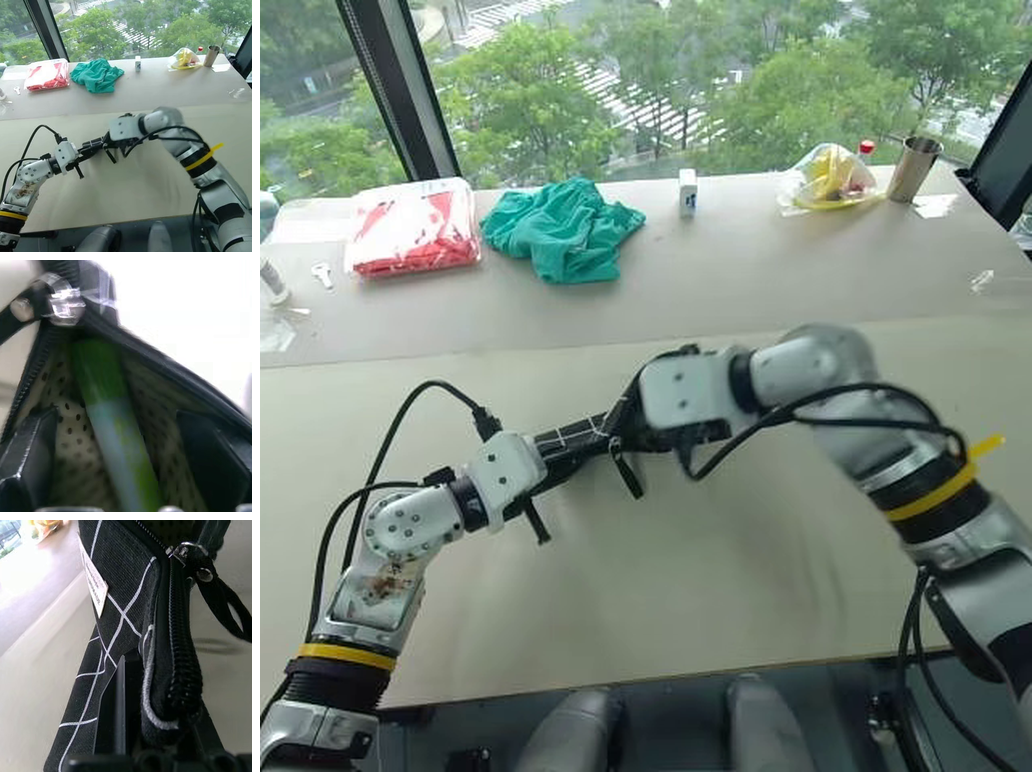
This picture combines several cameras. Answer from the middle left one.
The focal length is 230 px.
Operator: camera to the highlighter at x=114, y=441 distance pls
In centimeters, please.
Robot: 11.8 centimeters
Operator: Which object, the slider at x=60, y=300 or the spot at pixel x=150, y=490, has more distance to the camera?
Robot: the spot at pixel x=150, y=490
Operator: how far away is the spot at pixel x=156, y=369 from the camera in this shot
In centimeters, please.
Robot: 7.3 centimeters
